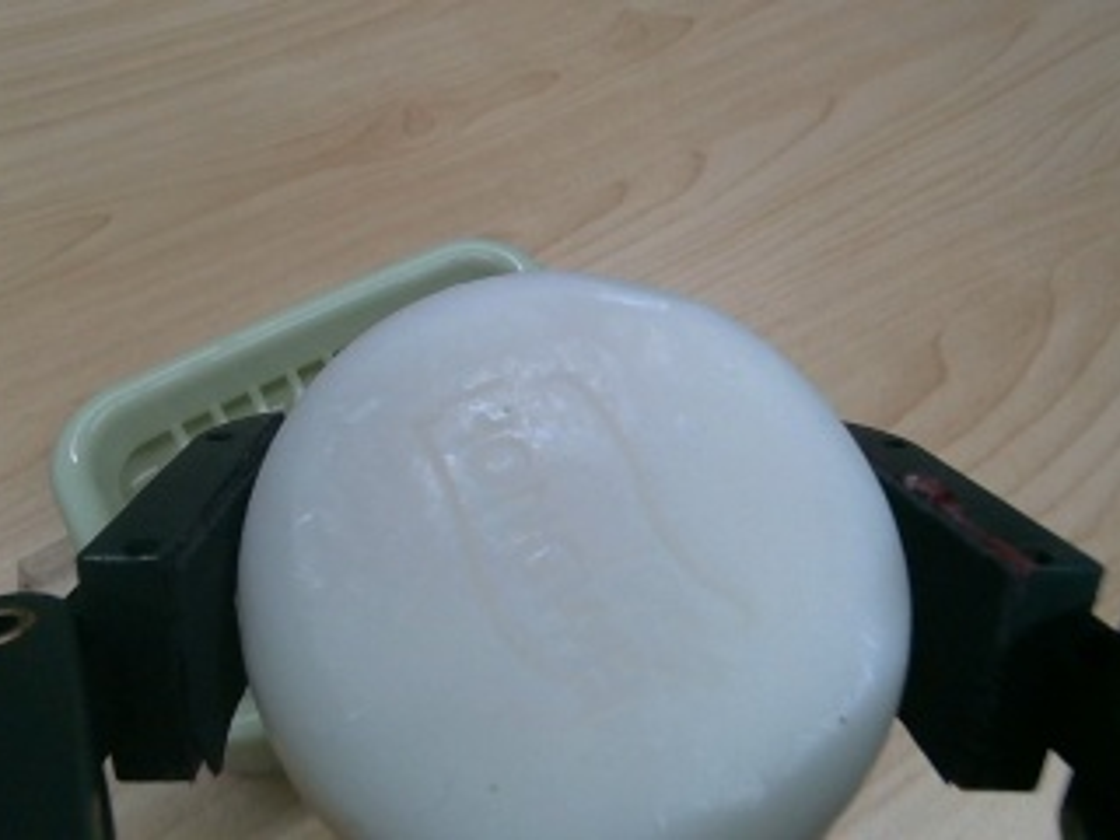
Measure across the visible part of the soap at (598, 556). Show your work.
True size ≈ 6.1 cm
Edge pixels: (243, 556), (901, 556)
Apparent size = 901 - 243 = 658 px
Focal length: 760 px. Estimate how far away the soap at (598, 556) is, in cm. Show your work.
Distance = focal length · true size / apparent size = 760 · 6.1 / 658 = 7.0 cm
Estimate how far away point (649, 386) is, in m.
0.073
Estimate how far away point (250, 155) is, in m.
0.246
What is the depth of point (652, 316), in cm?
7.8
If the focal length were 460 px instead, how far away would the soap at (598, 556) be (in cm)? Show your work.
Distance = focal length · true size / apparent size = 460 · 6.1 / 658 = 4.3 cm
